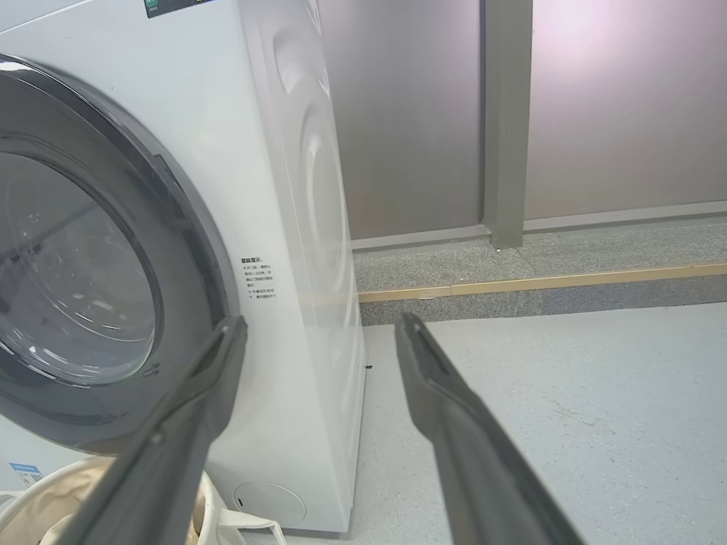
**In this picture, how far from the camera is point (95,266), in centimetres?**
approximately 40.8 centimetres

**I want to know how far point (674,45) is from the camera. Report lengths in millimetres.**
approximately 1089 millimetres

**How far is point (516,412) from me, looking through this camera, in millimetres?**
approximately 798 millimetres

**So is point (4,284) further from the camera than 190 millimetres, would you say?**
yes

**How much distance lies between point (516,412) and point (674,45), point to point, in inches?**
approximately 44.1 inches

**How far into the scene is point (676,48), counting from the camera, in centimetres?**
approximately 109.1 centimetres

